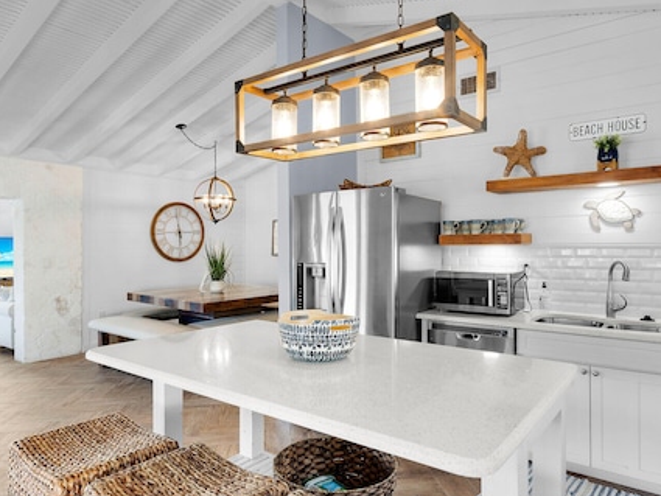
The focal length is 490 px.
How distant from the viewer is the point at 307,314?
2111mm

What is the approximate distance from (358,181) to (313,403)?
358 cm

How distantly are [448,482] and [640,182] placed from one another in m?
2.30

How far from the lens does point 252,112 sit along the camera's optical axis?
613 cm

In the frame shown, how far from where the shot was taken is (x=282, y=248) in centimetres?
398

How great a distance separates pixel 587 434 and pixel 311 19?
371 cm

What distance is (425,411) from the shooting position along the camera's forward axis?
133cm

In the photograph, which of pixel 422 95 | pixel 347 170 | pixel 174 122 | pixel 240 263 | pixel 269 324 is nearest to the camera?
pixel 422 95

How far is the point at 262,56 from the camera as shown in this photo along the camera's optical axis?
494 cm

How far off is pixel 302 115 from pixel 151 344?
101 inches

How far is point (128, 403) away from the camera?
4519 mm

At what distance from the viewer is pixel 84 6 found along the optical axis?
12.3 ft

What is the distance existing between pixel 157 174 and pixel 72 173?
49.8 inches

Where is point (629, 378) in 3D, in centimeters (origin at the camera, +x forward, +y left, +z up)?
(272, -168, -74)

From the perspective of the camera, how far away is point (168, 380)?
1.71 m

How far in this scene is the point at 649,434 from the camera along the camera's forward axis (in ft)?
8.72

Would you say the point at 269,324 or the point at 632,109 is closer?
the point at 269,324

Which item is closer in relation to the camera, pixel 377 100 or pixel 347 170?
pixel 377 100

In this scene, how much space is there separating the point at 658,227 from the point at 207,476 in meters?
3.20

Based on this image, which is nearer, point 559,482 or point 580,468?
point 559,482

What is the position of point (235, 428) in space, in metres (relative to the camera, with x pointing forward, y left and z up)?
(3.82, 0.73, -1.40)

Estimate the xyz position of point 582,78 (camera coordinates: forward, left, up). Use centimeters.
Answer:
(354, -183, 123)

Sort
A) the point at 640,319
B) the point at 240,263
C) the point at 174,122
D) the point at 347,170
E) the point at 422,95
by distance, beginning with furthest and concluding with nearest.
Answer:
the point at 240,263, the point at 174,122, the point at 347,170, the point at 640,319, the point at 422,95
